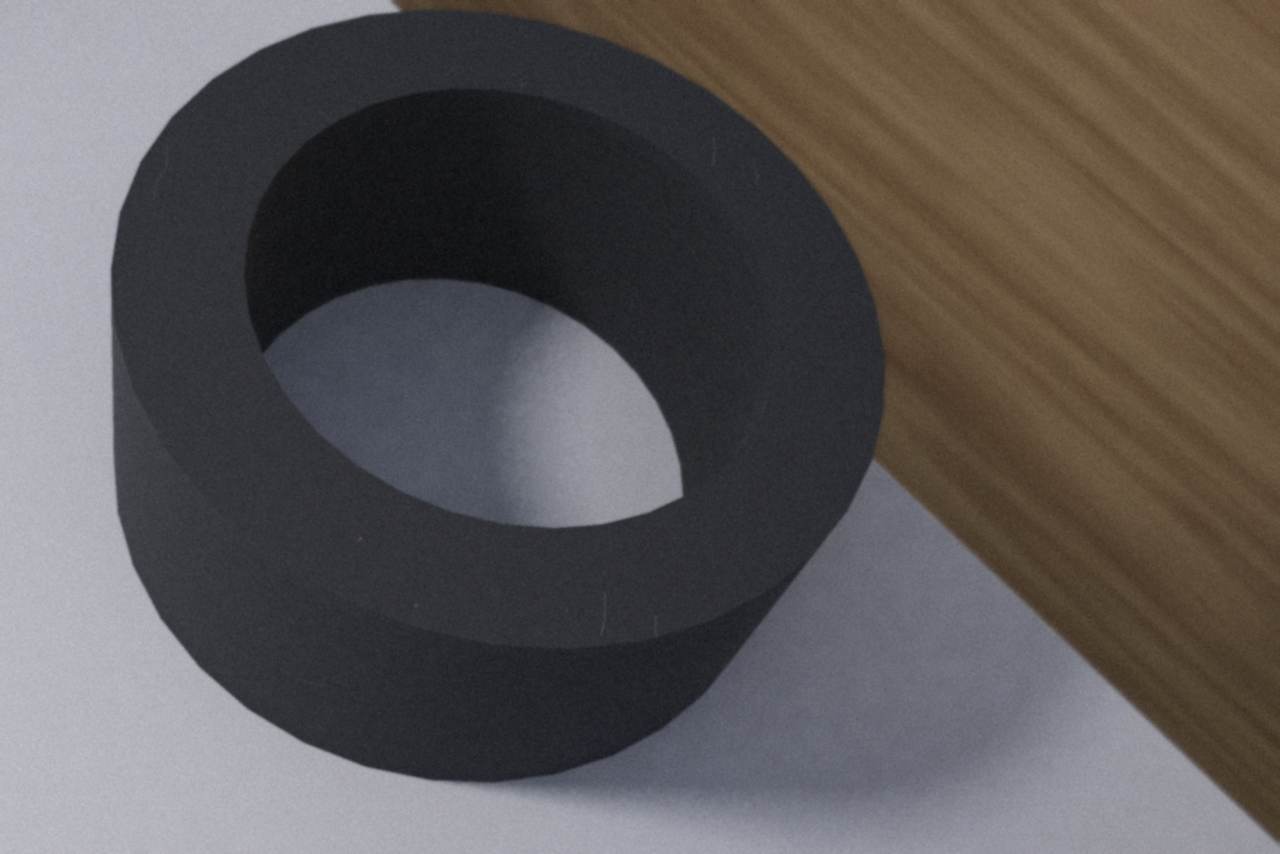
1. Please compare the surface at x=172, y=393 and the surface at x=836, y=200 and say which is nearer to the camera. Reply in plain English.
Looking at the surface at x=172, y=393 and the surface at x=836, y=200, the camera sits closer to the surface at x=172, y=393.
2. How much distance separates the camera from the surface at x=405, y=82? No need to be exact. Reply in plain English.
From the lens, the surface at x=405, y=82 is about 232mm away.
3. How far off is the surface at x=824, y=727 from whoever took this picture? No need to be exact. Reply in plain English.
The camera depth at the surface at x=824, y=727 is 248mm.
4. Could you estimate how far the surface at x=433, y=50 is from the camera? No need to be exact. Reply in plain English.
In camera coordinates, the surface at x=433, y=50 has a depth of 237mm.
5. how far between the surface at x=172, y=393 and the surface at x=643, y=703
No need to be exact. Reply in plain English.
The surface at x=643, y=703 lies at a distance from the surface at x=172, y=393 of about 77mm.
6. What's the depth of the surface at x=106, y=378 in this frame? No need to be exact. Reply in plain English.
Relative to the camera, the surface at x=106, y=378 sits at a depth of 246mm.
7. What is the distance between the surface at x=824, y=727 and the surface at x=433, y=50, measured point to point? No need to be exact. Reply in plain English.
Measured in 3D, the distance from the surface at x=824, y=727 to the surface at x=433, y=50 is 123mm.
